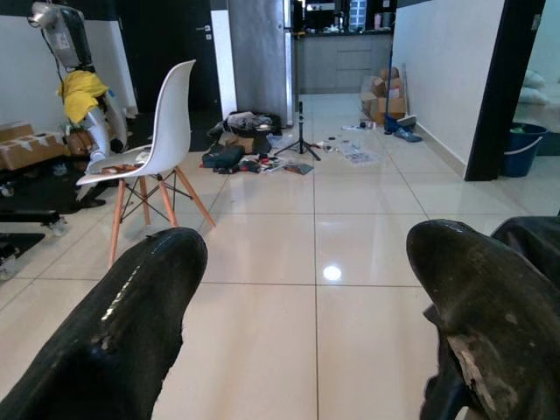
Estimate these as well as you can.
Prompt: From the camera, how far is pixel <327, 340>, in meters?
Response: approx. 1.066 m

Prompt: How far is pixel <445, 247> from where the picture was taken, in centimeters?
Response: approx. 8.5 cm

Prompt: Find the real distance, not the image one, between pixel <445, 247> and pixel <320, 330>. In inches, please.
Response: approx. 42.9 in

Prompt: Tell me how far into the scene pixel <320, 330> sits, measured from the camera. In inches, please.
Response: approx. 43.4 in

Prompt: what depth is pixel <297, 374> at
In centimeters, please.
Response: approx. 97.6 cm

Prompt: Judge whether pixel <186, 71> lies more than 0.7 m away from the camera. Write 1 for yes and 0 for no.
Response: 1

